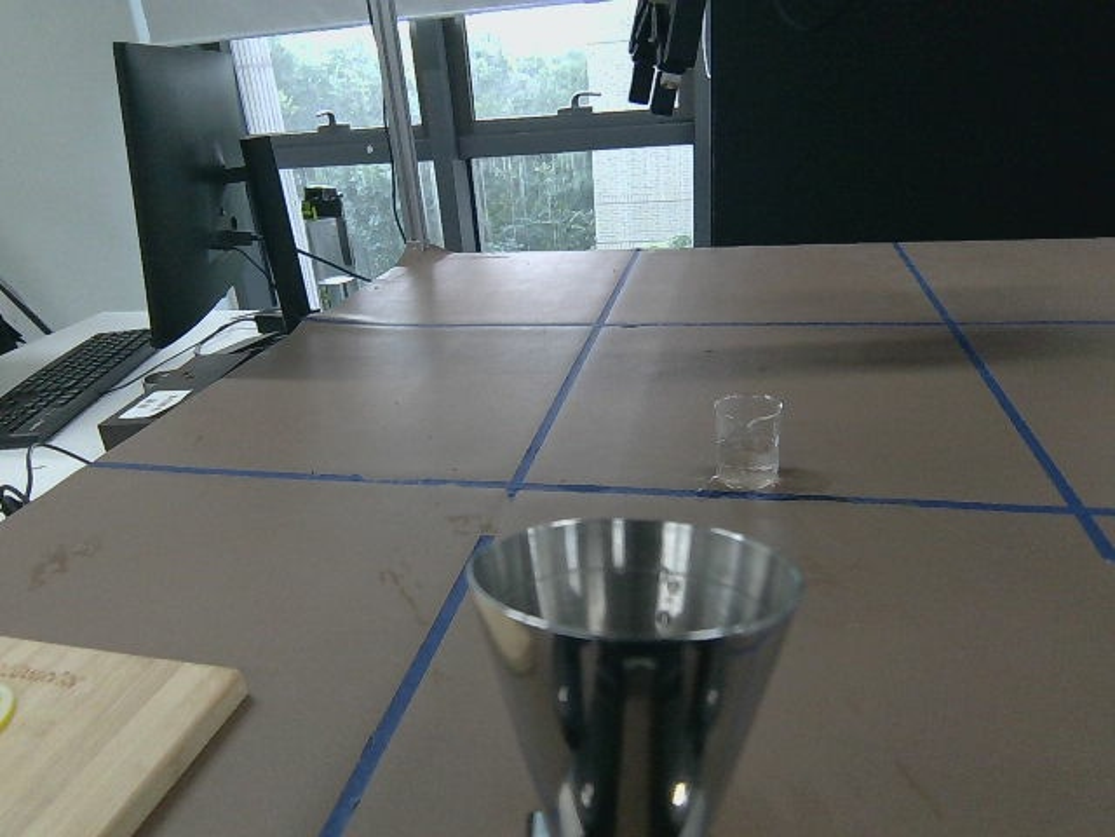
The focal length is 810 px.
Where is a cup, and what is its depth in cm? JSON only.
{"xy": [737, 462], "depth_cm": 62.0}
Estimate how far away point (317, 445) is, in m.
0.734
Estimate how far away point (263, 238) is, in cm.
114.2
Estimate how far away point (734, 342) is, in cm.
90.6
